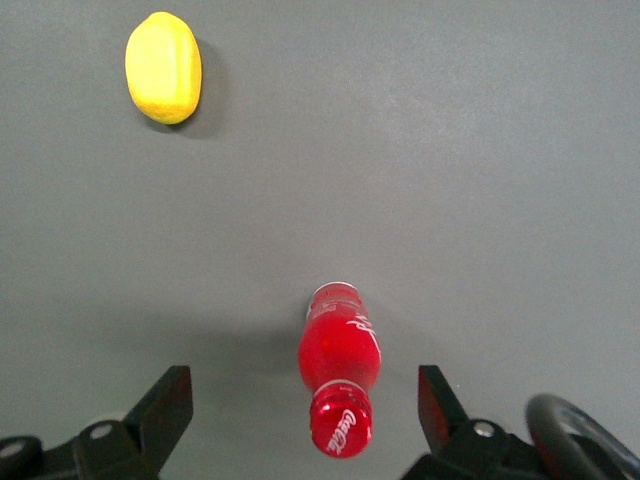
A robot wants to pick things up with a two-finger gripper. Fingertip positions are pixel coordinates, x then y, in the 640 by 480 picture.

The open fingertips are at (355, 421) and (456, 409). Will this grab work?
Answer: No

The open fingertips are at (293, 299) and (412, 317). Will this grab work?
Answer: No

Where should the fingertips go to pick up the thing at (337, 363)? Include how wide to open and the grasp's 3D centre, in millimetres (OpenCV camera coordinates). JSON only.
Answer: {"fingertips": [[287, 382], [390, 372]], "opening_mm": 50, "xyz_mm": [7, 66, 186]}

